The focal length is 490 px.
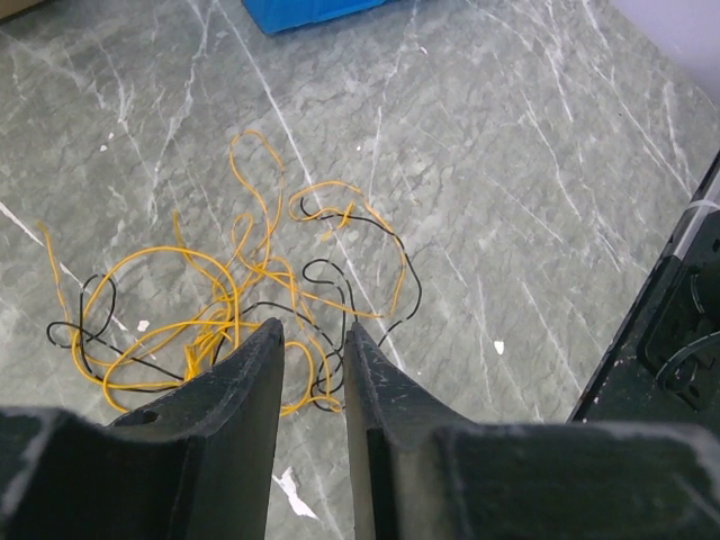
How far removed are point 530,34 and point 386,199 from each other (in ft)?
0.864

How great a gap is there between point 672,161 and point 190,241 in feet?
1.544

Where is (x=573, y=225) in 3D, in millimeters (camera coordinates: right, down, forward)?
(182, -38, 424)

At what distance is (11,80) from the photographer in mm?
301

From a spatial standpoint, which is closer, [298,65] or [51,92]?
[51,92]

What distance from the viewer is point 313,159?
358 millimetres

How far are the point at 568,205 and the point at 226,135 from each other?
0.959ft

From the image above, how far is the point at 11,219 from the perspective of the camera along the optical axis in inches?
10.85

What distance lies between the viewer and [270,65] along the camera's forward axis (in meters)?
0.373

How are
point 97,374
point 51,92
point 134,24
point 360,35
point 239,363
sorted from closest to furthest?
point 239,363, point 97,374, point 51,92, point 134,24, point 360,35

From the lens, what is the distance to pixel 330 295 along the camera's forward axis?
12.94 inches

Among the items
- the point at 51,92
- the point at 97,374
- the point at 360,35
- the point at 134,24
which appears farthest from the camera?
the point at 360,35

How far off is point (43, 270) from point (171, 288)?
0.073m

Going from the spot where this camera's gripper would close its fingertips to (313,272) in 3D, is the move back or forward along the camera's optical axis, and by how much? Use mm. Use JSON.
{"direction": "forward", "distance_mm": 181}

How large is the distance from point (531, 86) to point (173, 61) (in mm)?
321

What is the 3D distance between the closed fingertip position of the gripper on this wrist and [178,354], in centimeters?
16.8

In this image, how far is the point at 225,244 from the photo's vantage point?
1.034ft

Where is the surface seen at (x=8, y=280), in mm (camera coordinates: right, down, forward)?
(-201, 6, 265)

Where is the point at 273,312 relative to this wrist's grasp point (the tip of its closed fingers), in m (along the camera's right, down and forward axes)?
(-0.042, 0.009, 0.163)

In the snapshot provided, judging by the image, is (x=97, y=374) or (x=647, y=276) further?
(x=647, y=276)

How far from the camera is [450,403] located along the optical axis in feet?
1.093

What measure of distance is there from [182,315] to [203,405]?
22.6 cm

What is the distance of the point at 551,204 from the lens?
16.70 inches

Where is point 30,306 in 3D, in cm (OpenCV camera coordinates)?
(-18.7, 2.1, 26.5)

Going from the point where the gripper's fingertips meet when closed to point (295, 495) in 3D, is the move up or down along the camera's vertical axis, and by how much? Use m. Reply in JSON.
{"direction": "down", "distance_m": 0.114}

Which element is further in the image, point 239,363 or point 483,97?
point 483,97

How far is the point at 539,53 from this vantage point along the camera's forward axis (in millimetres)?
484
